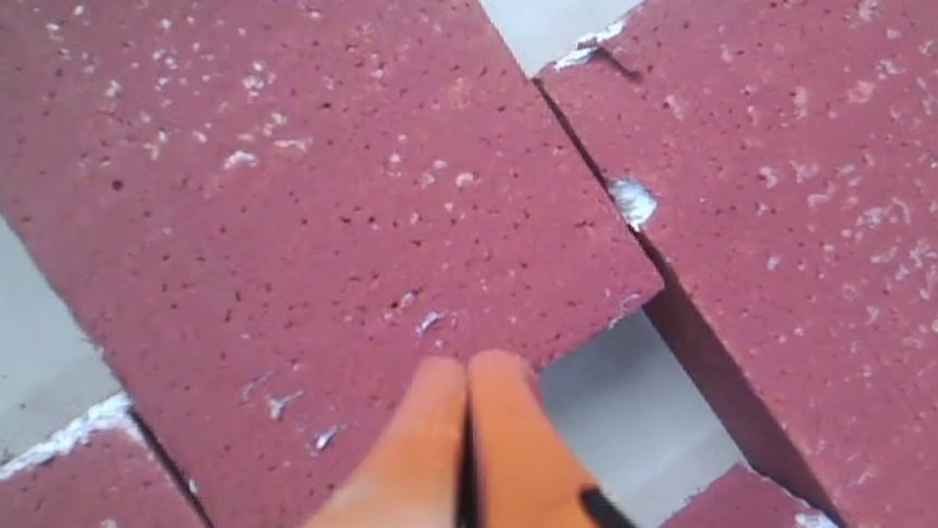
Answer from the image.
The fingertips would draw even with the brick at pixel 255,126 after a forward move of 8.0 centimetres.
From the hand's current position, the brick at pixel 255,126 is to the left.
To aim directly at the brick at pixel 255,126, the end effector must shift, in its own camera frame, up.
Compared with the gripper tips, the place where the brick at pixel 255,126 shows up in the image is higher.
